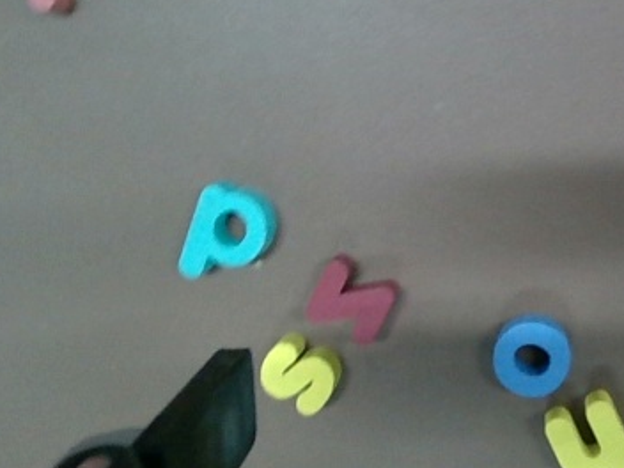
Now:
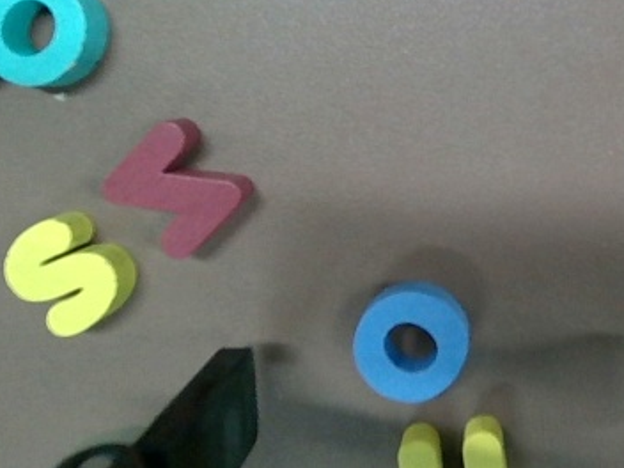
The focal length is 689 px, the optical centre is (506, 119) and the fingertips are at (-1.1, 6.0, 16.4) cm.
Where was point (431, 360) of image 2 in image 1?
[548, 364]
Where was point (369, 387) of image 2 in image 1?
[512, 392]
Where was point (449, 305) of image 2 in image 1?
[548, 325]
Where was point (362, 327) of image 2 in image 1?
[496, 355]
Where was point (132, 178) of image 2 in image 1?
[322, 301]
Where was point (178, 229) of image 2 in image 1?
[360, 326]
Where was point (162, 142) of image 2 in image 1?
[335, 274]
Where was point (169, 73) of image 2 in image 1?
[320, 229]
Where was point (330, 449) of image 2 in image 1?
[500, 440]
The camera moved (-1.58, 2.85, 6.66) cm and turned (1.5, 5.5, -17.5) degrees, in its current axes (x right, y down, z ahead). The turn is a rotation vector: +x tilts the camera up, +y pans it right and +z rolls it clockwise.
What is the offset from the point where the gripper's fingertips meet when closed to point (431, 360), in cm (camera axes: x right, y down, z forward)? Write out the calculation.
In image 1: (548, 364)
Lens distortion: small
Without the rotation = (548, 364) rotated by (-1.5, -5.5, 17.5) degrees = (403, 376)
Disparity in x = 403 − 431 = -28 px
Pixels from centre = 403 − 506 = -103 px
Depth = (focal length × move right − pixels from centre × move ahead) / disparity = (689 × (-1.58) − (-103) × 6.66) / (-28) = (-1088.62 − (-685.98)) / (-28) = -402.64 / (-28) = 14.4 cm
Right of the camera = (x − centre x) × depth / focal length = (431 − 506) × 14.4 / 689 = -1.6 cm
Down from the camera = (y − centre y) × depth / focal length = (360 − 119) × 14.4 / 689 = 5.0 cm
From the fingertips = (right, down, depth) − fingertips = (-1.6, 5.0, 14.4) − (-1.1, 6.0, 16.4) = (-0.5, -1.0, -2.0) cm
Would closing now pinch that exact spot? maybe
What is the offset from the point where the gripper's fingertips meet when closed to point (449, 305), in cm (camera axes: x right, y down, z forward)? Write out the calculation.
In image 1: (548, 325)
Lens distortion: small
Without the rotation = (548, 325) rotated by (-1.5, -5.5, 17.5) degrees = (416, 338)
Disparity in x = 416 − 449 = -33 px
Pixels from centre = 416 − 506 = -90 px
Depth = (focal length × move right − pixels from centre × move ahead) / disparity = (689 × (-1.58) − (-90) × 6.66) / (-33) = (-1088.62 − (-599.4)) / (-33) = -489.22 / (-33) = 14.8 cm
Right of the camera = (x − centre x) × depth / focal length = (449 − 506) × 14.8 / 689 = -1.2 cm
Down from the camera = (y − centre y) × depth / focal length = (305 − 119) × 14.8 / 689 = 4.0 cm
From the fingertips = (right, down, depth) − fingertips = (-1.2, 4.0, 14.8) − (-1.1, 6.0, 16.4) = (-0.1, -2.0, -1.6) cm
Would closing now pinch that exact spot? no
